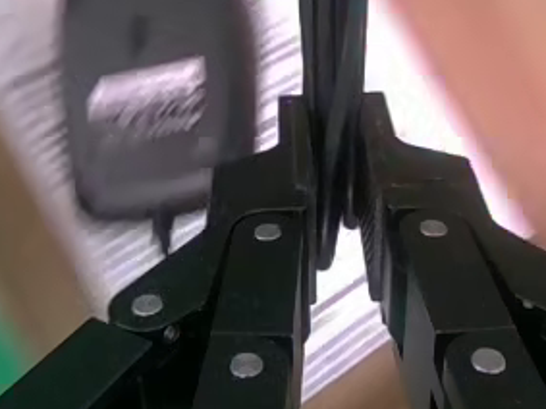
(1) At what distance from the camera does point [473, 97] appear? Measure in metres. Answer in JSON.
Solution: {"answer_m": 0.307}
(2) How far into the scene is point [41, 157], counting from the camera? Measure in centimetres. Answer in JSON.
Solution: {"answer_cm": 28.2}
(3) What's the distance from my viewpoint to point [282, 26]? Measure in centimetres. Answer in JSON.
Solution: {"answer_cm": 30.9}
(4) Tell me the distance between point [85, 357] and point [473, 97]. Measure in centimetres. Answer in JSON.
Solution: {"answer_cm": 24.0}
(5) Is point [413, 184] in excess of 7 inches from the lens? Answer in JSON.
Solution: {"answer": false}
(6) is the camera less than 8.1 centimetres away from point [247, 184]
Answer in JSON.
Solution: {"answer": false}
